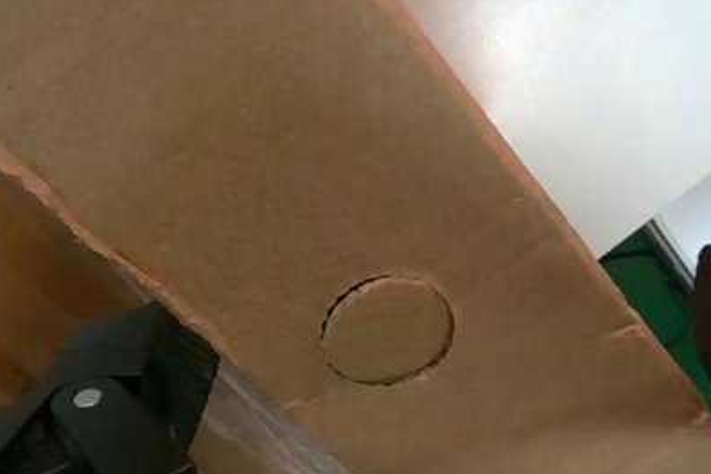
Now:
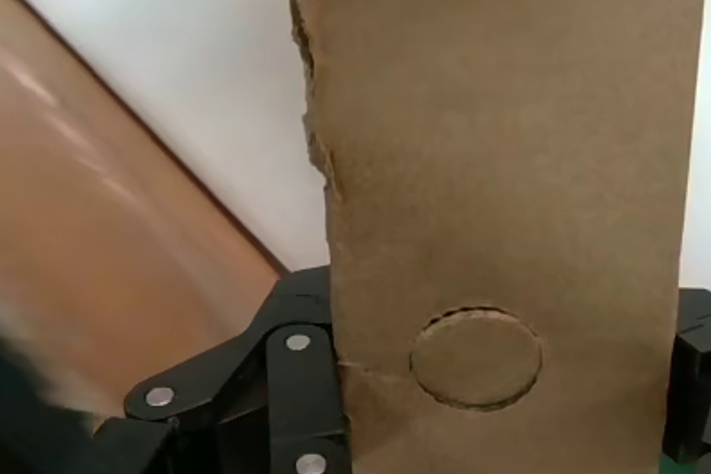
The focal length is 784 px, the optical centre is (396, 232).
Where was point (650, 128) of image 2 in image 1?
moved
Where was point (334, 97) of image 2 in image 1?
moved
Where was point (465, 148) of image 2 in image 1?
moved
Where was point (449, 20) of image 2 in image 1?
moved
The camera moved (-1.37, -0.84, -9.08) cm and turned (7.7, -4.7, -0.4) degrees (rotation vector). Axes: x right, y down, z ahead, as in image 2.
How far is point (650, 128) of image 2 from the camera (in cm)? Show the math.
In image 1: it moved, so can't triangulate
Estimated depth: about 10.7 cm
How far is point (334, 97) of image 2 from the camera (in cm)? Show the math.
In image 1: it moved, so can't triangulate
Estimated depth: about 10.7 cm
